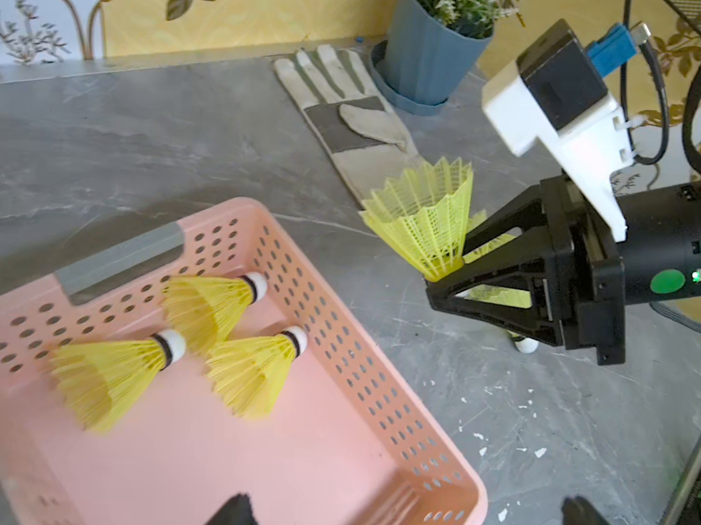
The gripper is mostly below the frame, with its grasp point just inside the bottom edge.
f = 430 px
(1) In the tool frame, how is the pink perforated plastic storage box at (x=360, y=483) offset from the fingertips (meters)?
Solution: It's 0.033 meters left, 0.217 meters down and 0.185 meters forward in the gripper's frame.
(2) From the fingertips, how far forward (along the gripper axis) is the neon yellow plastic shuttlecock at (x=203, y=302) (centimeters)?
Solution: Around 22.5 centimeters forward.
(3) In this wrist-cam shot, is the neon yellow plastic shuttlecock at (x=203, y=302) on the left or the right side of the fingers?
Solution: I'm going with left.
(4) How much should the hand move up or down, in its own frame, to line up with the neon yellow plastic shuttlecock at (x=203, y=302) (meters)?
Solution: The up/down offset of the neon yellow plastic shuttlecock at (x=203, y=302) from the tool axis, in the end effector's frame, is 0.077 meters down.
